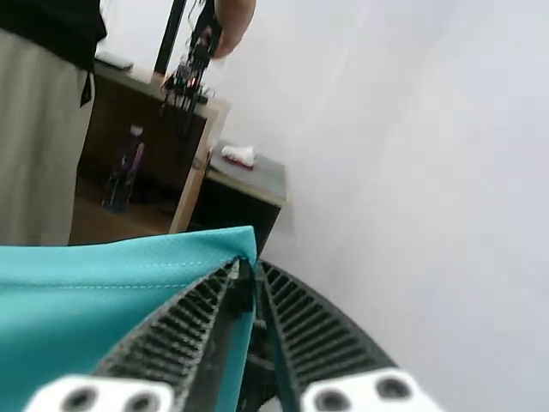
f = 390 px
[request] Depth to pixel (270, 141), please. Use m. Roughly is fine.
[reply] approx. 1.5 metres
[request] How far from the camera would you say pixel (494, 302) is (m)? Roughly is fine.
[reply] approx. 0.8 metres
[request] How far does pixel (498, 197) lie from the point of view of this shot (m)? Roughly is fine.
[reply] approx. 0.9 metres
[request] From this vantage point, how far off is pixel (262, 87) (m)? Roughly is fine.
[reply] approx. 1.4 metres
[request] What is the depth value of pixel (325, 257) (m)? Roughly is fine.
[reply] approx. 1.5 metres
[request] Do you think pixel (465, 233) or pixel (322, 64) is closer to the camera?
[reply] pixel (465, 233)
